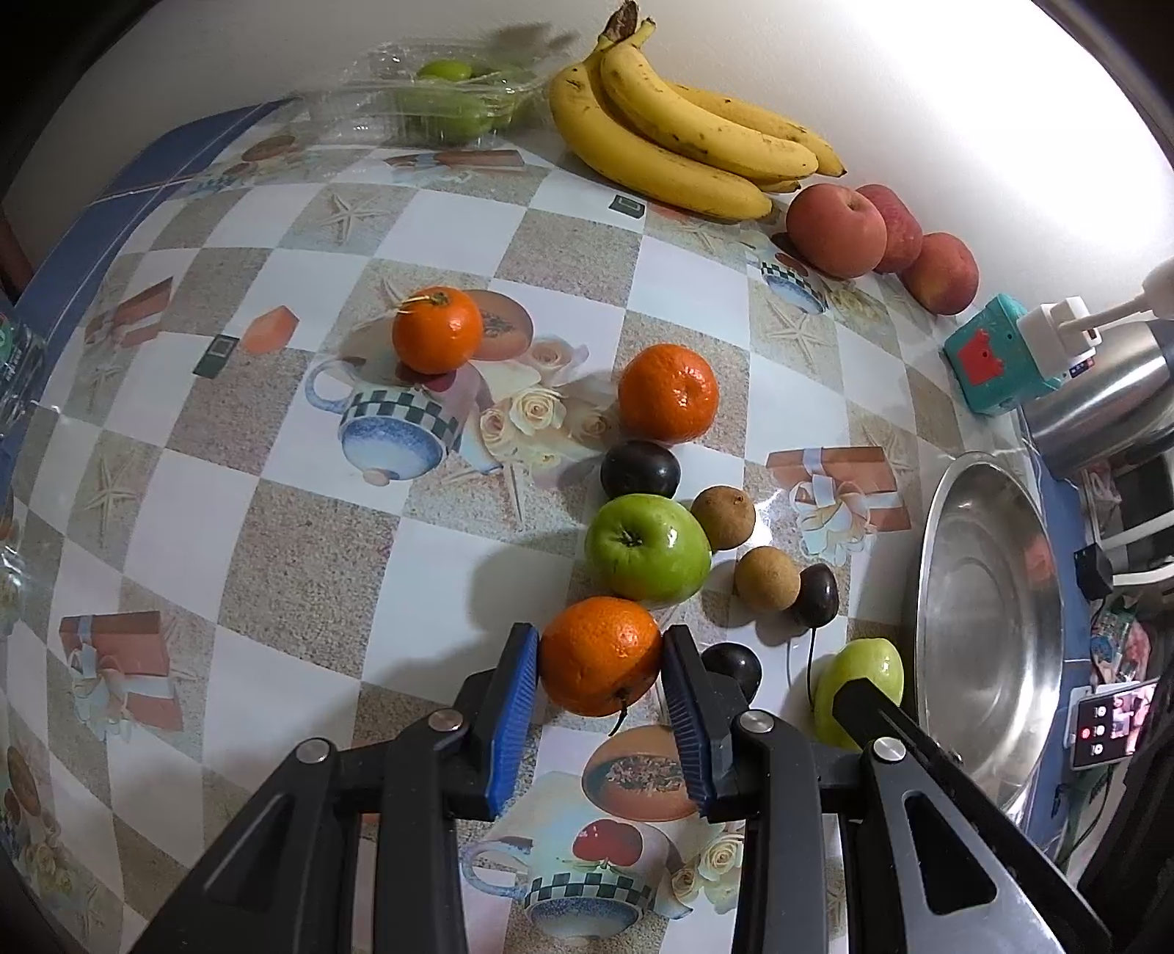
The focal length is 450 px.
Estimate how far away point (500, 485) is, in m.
0.169
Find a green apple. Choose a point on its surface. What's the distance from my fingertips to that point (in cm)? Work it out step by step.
Where the fingertips would meet: pixel (593, 634), depth ≈ 13.1 cm
Green apple: pixel (646, 544), depth ≈ 13.2 cm
Forward = object depth - fingertip depth = 13.2 - 13.1 = 0.1 cm
Right of the fingertips ≈ 1.5 cm
Down from the fingertips ≈ -2.7 cm
Distance = √(forward² + right² + down²) = √(0.1² + 1.5² + (-2.7)²) = 3.1 cm
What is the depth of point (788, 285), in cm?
24.1
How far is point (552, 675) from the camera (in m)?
0.116
